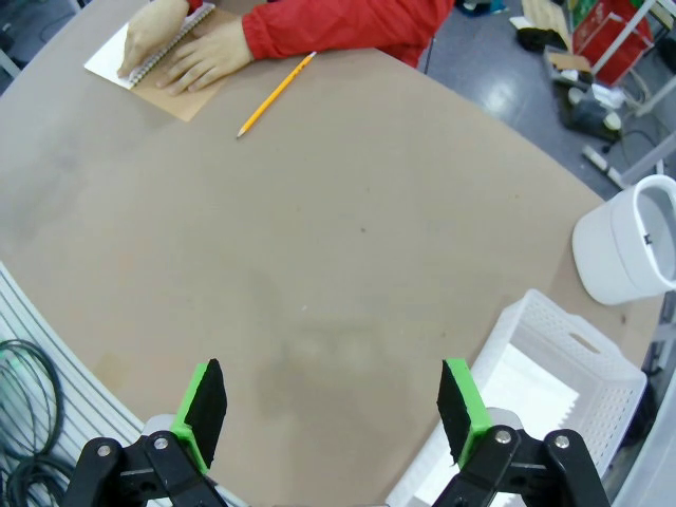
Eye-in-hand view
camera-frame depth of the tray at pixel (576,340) 14.8 inches
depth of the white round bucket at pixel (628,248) 13.2 inches
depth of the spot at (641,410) 46.8 inches
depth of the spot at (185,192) 17.9 inches
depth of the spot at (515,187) 18.4 inches
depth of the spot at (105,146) 18.5 inches
